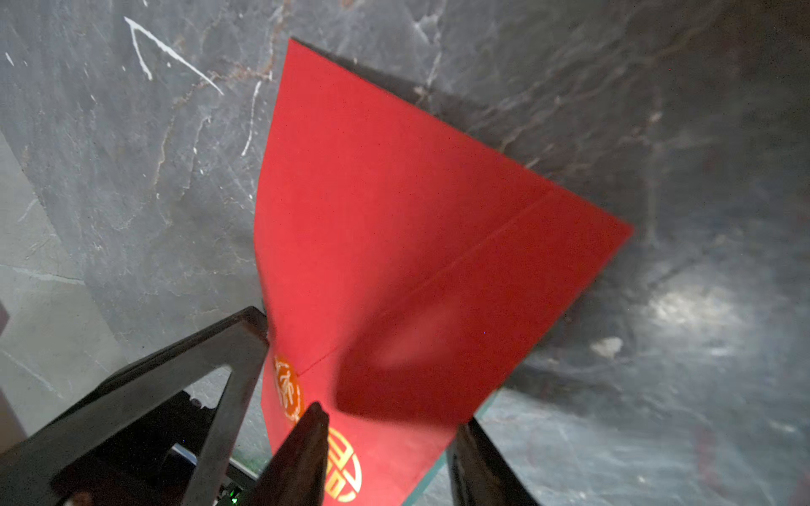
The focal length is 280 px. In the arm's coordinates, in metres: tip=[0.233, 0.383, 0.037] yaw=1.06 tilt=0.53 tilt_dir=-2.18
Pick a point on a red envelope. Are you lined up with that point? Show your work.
Red envelope: pixel (425, 254)
Spot straight below the gripper: (393, 412)
Gap right in the picture ≈ 0.002 m
Gap up in the picture ≈ 0.049 m
Picture right, in the arm's axes = (cos(yaw), sin(yaw)) = (cos(1.06), sin(1.06)) = (0.489, 0.872)
Picture up, in the arm's axes = (-sin(yaw), cos(yaw)) = (-0.872, 0.489)
Move = gap right × picture right + gap up × picture up = 0.002 × (0.489, 0.872) + 0.049 × (-0.872, 0.489) = (-0.042, 0.026) m
New position = tip + move = (0.233, 0.383) + (-0.042, 0.026) = (0.191, 0.409) m
Distance to move = √((-0.042)² + 0.026²) = 0.049 m
Lined up (within 0.02 m)? 0.049 ≥ 0.02, so no
